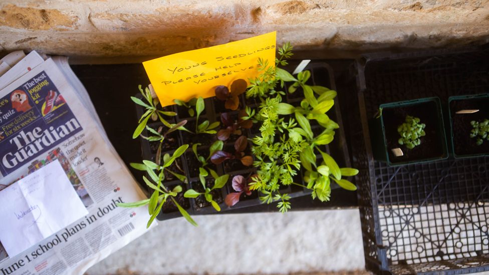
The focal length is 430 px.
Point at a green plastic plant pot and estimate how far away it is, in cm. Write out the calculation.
Location: (391, 134)
Edge pixels: (372, 139), (443, 125)
Apparent size = sqrt((443 - 372)^2 + (139 - 125)^2) = 72 px
True size: about 11.1 cm
Distance from the camera = focal length * true size / apparent size = 430 * 11.1 / 72 = 66.3 cm
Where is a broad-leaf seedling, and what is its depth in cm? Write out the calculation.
Location: (208, 190)
Edge pixels: (186, 197), (228, 178)
Apparent size = sqrt((228 - 186)^2 + (197 - 178)^2) = 46 px
True size: about 6.8 cm
Distance from the camera = focal length * true size / apparent size = 430 * 6.8 / 46 = 63.6 cm
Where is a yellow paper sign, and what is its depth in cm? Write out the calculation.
Location: (208, 67)
Edge pixels: (153, 84), (274, 47)
Apparent size = sqrt((274 - 153)^2 + (84 - 47)^2) = 127 px
True size: about 17.6 cm
Distance from the camera = focal length * true size / apparent size = 430 * 17.6 / 127 = 59.6 cm
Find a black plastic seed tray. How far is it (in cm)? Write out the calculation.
Location: (232, 166)
Edge pixels: (144, 186), (339, 113)
Apparent size = sqrt((339 - 144)^2 + (186 - 113)^2) = 208 px
True size: about 32.6 cm
Distance from the camera = focal length * true size / apparent size = 430 * 32.6 / 208 = 67.4 cm
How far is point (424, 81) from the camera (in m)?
0.722
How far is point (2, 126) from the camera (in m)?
0.705
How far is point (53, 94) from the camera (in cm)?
71.3
